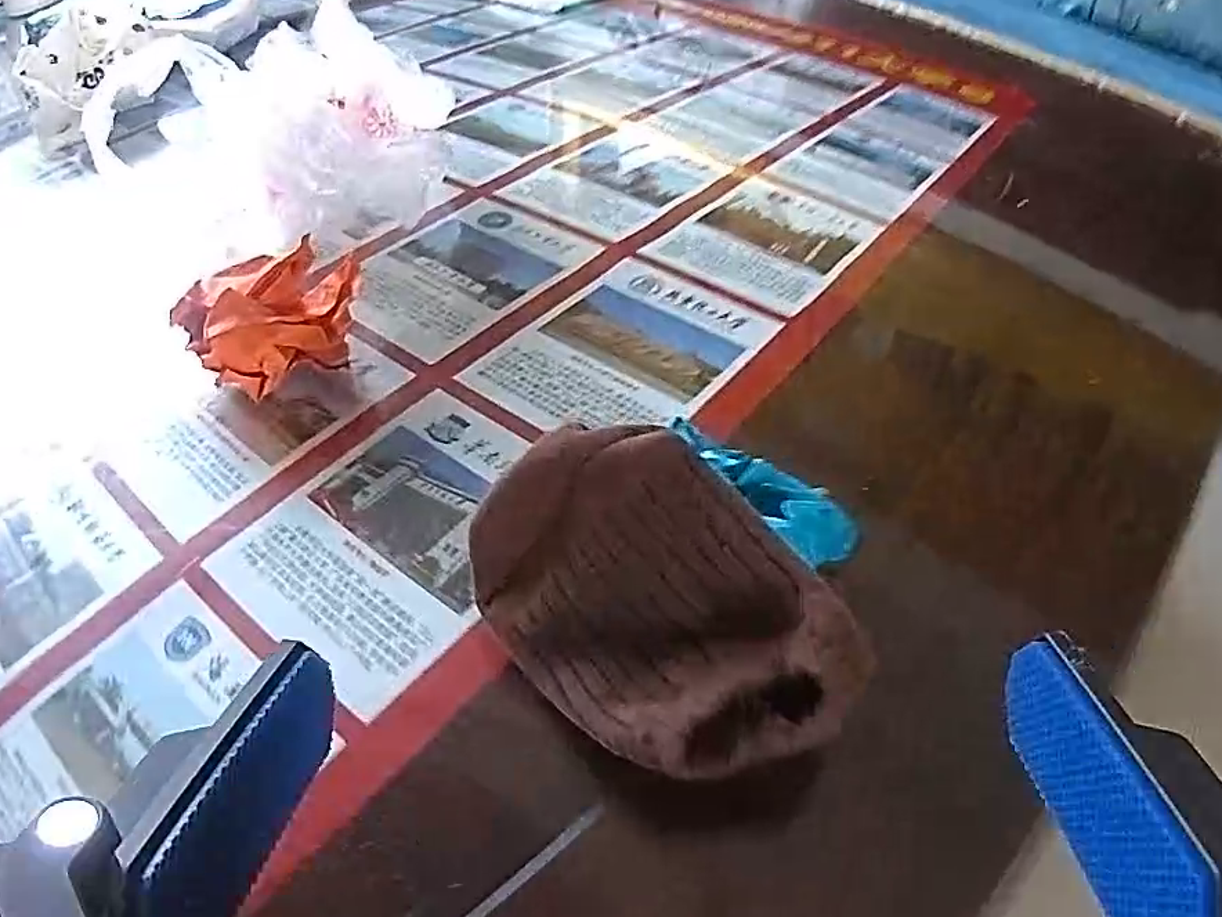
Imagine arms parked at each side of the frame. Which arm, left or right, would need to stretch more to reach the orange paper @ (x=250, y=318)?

Right.

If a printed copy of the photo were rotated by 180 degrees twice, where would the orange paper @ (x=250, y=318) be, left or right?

Left.

